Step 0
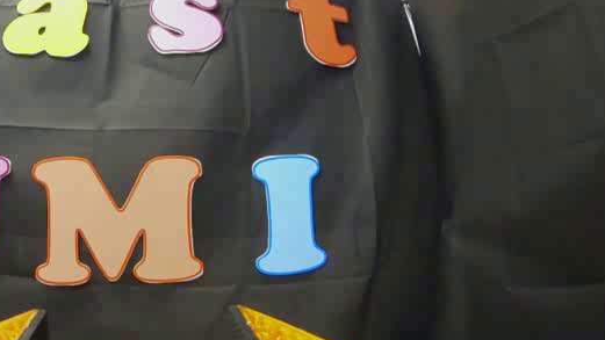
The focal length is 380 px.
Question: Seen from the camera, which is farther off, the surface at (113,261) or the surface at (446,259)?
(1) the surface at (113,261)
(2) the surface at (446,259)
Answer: 2

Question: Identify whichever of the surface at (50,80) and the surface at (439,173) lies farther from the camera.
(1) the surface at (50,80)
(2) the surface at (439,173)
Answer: 2

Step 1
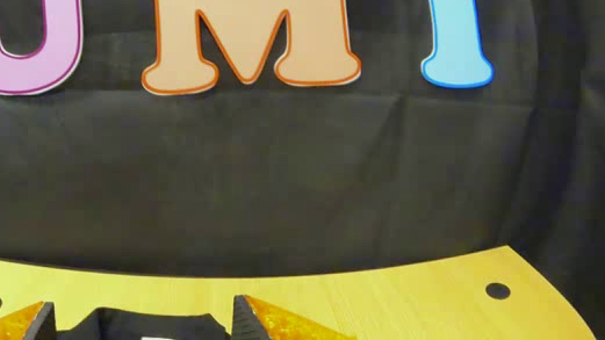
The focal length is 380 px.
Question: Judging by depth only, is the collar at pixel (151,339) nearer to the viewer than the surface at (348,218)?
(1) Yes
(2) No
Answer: 1

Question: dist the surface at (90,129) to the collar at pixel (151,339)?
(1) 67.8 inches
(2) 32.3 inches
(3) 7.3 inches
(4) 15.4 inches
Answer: 4

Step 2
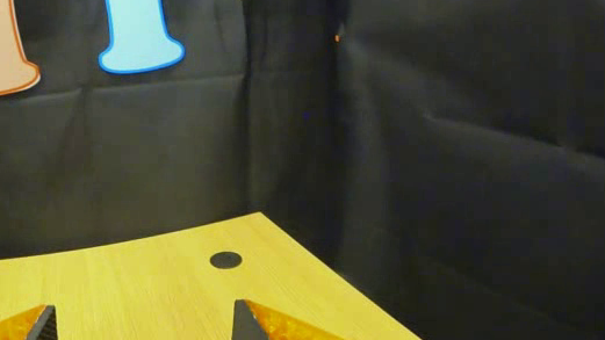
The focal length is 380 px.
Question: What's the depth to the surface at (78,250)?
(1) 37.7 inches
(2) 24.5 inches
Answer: 2

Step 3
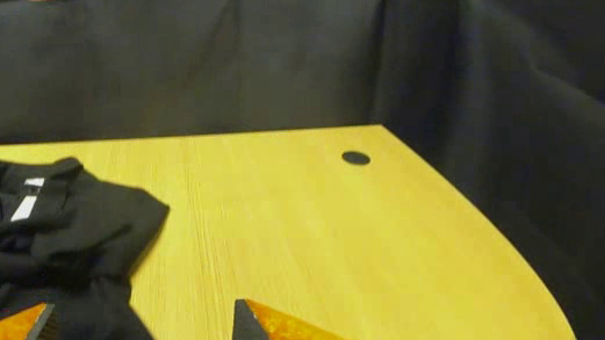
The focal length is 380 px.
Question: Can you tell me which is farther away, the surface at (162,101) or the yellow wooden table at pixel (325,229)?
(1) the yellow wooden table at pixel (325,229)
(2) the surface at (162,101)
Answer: 2

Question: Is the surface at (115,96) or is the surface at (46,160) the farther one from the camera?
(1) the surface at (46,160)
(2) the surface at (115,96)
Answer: 2

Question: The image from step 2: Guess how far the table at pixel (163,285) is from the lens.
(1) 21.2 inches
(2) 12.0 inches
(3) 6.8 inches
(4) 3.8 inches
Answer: 1

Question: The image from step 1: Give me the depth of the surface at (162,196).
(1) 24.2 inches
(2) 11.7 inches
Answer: 1

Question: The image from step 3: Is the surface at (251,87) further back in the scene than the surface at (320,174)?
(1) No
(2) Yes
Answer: 2

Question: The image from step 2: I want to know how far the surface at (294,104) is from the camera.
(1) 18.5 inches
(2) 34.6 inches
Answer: 2

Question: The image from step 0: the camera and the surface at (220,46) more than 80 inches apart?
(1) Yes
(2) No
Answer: 2

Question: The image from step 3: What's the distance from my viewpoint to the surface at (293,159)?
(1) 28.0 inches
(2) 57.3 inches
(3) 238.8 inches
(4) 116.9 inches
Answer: 1

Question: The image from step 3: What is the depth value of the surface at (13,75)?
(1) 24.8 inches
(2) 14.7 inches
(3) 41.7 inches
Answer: 1

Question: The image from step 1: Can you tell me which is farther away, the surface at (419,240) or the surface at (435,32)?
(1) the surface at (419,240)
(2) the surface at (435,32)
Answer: 1

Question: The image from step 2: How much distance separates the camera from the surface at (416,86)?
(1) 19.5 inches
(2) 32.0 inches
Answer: 2

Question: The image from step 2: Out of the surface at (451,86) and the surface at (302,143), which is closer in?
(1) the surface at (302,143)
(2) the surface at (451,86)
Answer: 2

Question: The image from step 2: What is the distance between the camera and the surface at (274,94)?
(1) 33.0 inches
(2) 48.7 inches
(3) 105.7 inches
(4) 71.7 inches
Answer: 1

